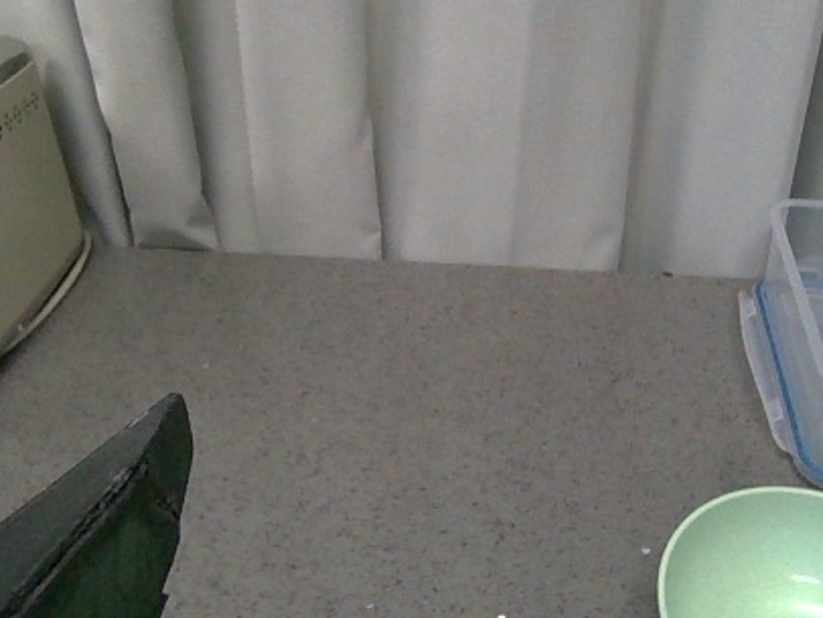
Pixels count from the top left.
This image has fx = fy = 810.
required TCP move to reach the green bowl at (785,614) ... Right 15.3 cm / down 27.4 cm / forward 16.0 cm.
